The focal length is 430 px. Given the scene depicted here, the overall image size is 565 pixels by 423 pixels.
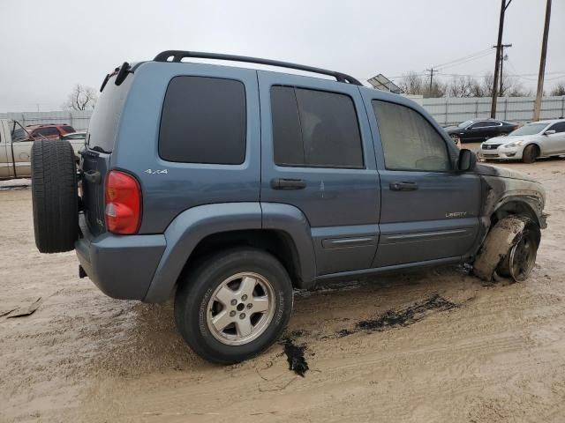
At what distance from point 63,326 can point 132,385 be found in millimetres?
1175

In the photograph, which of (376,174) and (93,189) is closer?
(93,189)

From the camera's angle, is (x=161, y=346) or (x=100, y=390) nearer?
(x=100, y=390)

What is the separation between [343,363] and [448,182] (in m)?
1.82

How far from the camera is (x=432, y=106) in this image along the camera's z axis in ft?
111

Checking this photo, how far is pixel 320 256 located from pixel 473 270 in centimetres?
222

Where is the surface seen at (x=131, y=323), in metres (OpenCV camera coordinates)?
(-1.26, 0.94, 3.60)

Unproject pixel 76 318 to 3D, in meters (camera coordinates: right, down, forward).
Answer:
(-1.76, 0.92, 3.69)

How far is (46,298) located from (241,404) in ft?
8.45

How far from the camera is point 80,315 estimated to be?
12.3 feet

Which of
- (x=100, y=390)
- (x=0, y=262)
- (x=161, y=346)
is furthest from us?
(x=0, y=262)

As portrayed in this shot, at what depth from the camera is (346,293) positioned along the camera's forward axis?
4242 mm

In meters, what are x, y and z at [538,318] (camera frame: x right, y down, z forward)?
(2.16, 0.90, 3.64)

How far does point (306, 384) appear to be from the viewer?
2725mm

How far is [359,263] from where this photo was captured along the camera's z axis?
3383 mm

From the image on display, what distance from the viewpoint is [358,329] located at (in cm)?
349

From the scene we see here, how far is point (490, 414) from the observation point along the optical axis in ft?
7.98

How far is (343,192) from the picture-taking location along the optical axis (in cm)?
315

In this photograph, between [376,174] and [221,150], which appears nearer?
[221,150]

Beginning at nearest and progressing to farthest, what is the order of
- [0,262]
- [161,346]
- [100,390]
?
[100,390]
[161,346]
[0,262]

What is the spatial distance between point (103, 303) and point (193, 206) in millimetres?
1950

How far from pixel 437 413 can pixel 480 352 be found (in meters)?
0.85

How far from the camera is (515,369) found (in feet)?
9.43
